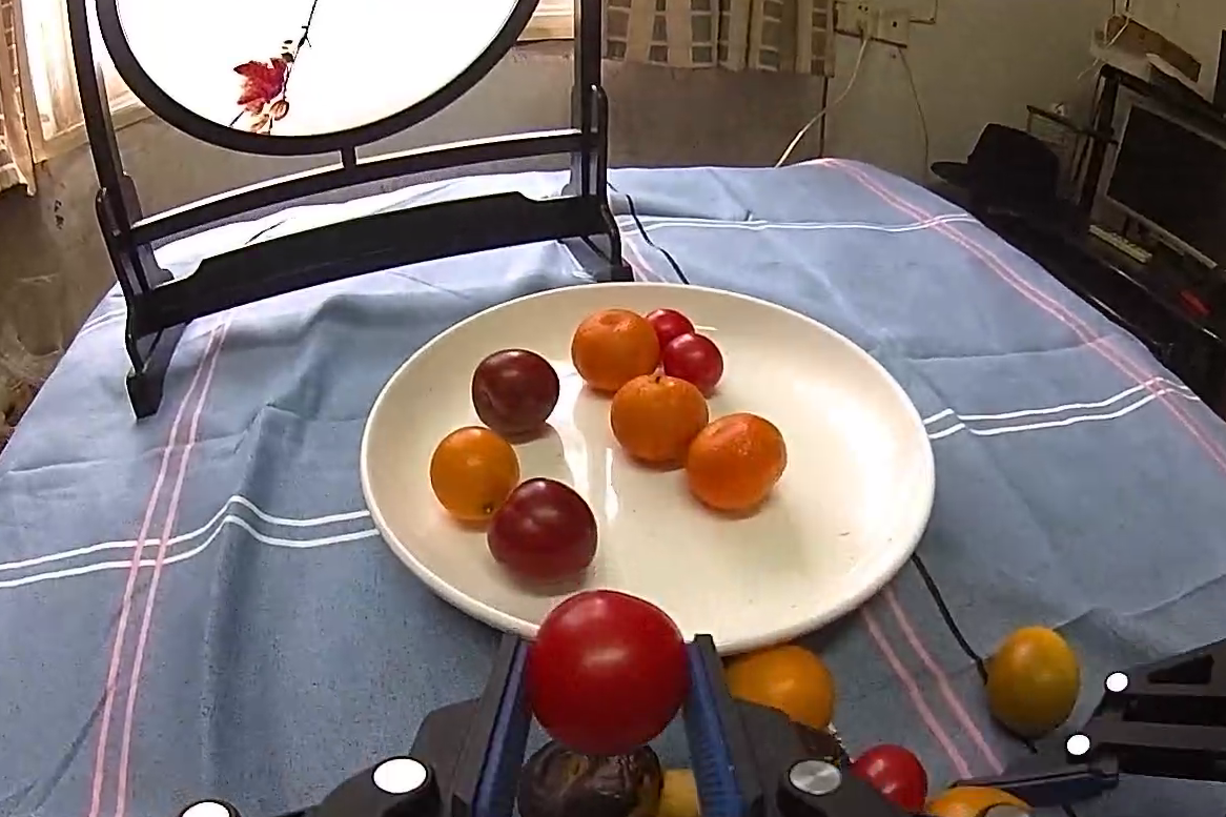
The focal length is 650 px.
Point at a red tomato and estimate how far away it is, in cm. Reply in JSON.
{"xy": [607, 673], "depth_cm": 10.6}
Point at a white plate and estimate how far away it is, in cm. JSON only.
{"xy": [878, 436], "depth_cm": 29.1}
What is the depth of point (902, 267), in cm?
49.7
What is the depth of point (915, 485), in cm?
25.0
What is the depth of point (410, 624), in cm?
23.7
